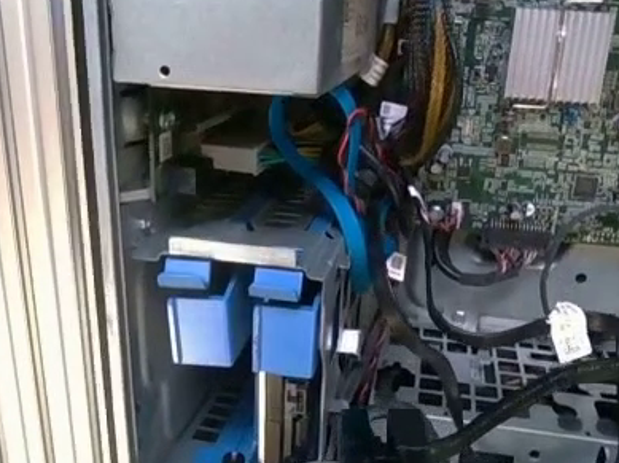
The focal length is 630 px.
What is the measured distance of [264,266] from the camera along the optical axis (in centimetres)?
20.9

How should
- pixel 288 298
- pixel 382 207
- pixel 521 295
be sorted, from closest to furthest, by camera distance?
pixel 288 298
pixel 382 207
pixel 521 295

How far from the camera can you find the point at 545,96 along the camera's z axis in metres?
0.291

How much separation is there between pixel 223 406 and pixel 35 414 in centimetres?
22.0

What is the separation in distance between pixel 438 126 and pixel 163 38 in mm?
112

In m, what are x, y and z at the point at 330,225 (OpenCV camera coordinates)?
(0.008, -0.002, 0.248)

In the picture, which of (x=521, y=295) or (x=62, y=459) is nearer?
(x=521, y=295)

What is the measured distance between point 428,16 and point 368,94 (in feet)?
0.301

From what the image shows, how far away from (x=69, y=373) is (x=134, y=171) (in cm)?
28.0

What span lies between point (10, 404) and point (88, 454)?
0.068m

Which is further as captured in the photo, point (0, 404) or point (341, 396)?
point (0, 404)

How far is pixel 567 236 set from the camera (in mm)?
318

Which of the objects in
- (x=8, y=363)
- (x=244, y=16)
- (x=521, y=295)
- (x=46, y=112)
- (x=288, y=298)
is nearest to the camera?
(x=244, y=16)

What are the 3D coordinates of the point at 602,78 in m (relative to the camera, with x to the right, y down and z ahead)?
(0.132, -0.069, 0.281)

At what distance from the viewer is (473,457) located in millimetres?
278

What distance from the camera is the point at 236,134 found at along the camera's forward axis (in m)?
0.264

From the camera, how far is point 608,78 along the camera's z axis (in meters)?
0.290

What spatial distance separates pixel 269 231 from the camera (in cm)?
22.0

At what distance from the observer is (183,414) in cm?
29.1

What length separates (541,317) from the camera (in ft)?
1.124

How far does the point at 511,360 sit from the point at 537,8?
0.174 meters

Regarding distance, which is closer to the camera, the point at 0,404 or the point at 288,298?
the point at 288,298

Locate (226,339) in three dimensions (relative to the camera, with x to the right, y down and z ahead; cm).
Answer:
(-2.9, 3.8, 22.0)
